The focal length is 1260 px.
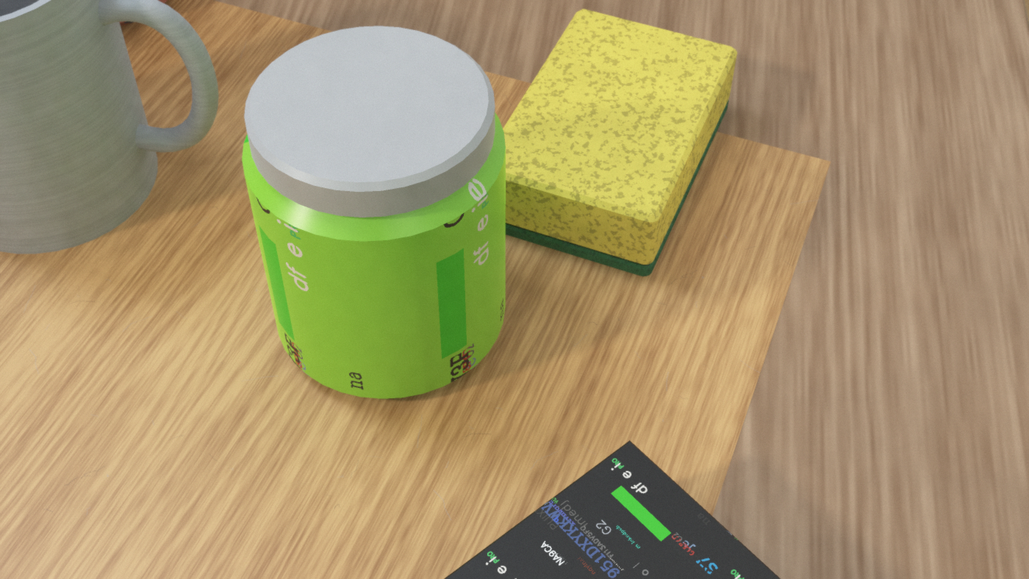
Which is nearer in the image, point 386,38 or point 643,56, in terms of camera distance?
point 386,38

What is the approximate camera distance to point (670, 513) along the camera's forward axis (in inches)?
15.13

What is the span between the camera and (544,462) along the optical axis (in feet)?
1.44

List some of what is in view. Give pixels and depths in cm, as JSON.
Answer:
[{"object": "jar", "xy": [379, 208], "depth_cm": 38.2}, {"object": "sponge", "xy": [613, 139], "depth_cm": 50.0}]

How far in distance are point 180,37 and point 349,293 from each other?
0.13 meters

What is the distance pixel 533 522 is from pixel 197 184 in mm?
233

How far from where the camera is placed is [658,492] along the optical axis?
1.276 ft

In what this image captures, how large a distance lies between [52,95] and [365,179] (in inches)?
5.88

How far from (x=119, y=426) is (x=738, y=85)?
0.31 m

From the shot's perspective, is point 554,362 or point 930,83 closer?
point 554,362

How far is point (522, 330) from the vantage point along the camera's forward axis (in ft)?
1.57

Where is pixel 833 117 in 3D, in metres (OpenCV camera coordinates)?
(0.143, -0.077, 0.561)

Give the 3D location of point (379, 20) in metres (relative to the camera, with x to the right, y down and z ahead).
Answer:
(-0.065, -0.129, 0.605)

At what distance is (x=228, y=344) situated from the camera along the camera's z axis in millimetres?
473

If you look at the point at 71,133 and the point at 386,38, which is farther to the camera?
the point at 71,133

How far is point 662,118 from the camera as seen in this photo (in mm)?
508

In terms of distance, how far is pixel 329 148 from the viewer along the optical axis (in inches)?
15.19

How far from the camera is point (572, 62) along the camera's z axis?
0.53 meters
